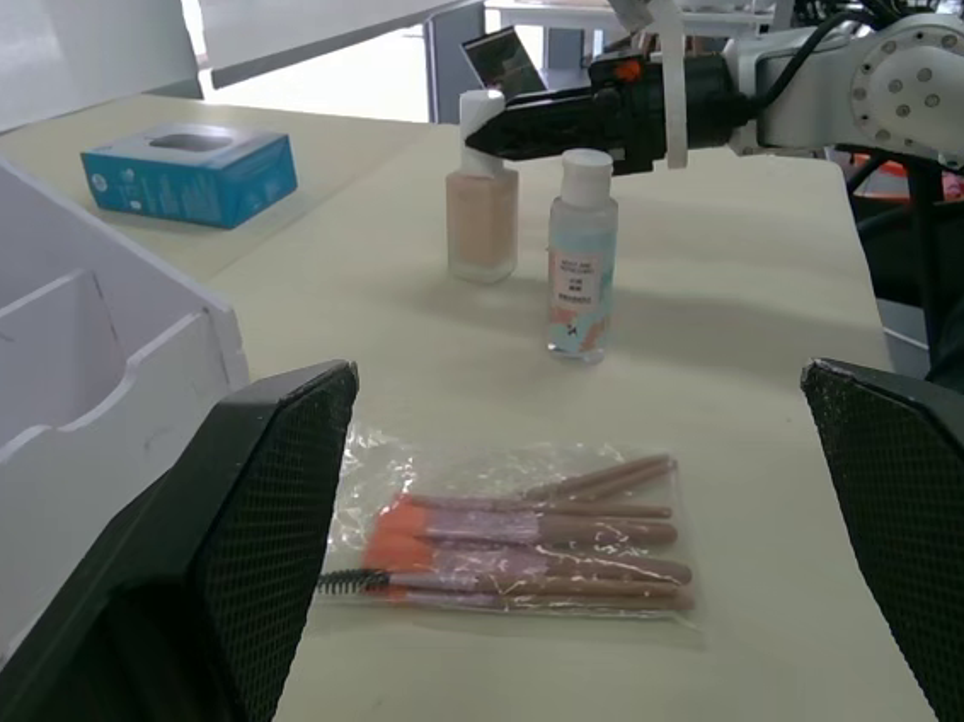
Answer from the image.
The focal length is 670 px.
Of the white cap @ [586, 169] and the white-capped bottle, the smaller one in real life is the white cap.
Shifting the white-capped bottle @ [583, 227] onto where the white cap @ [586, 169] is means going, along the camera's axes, 0.0 cm right, 2.4 cm up and 1.2 cm back.
